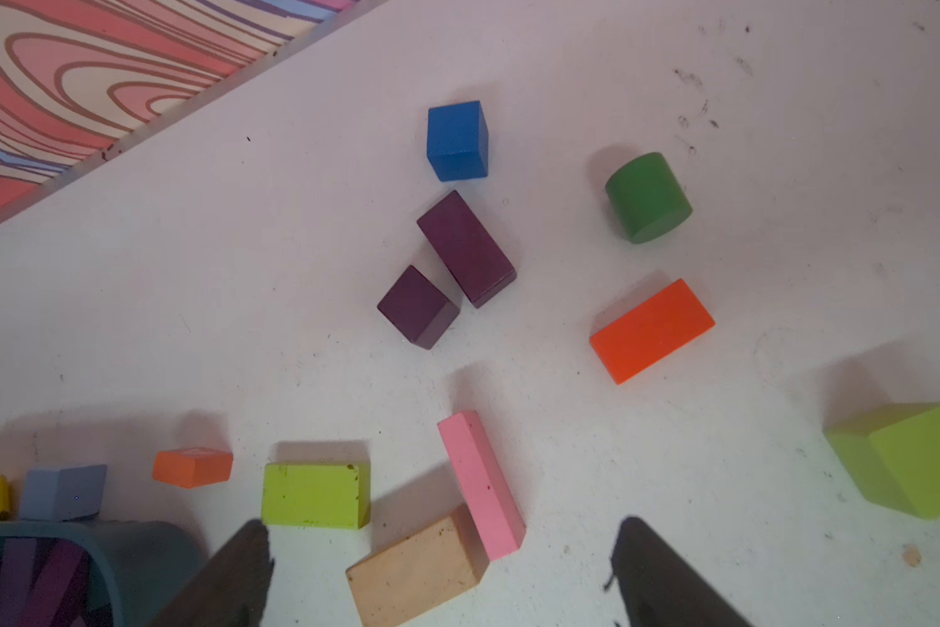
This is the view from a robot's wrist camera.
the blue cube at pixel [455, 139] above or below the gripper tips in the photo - Above.
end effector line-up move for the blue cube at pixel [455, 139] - Right by 0.006 m; up by 0.058 m.
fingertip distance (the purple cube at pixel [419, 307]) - 0.138 m.
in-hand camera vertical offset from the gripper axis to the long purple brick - Up by 0.007 m.
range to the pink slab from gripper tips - 0.107 m.
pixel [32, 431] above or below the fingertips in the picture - Above.
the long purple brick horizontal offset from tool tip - Right by 0.012 m.
